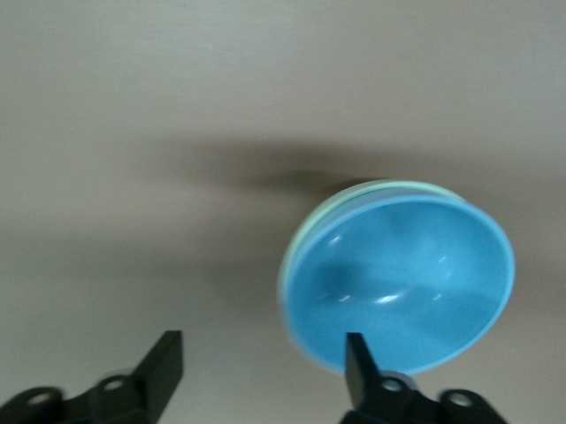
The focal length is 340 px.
The fingertips would draw level with the blue bowl at 395,262 after a forward move of 92 millimetres.
Aligning the claw with the blue bowl at 395,262 in the end effector's frame takes 92 millimetres right and 19 millimetres up.
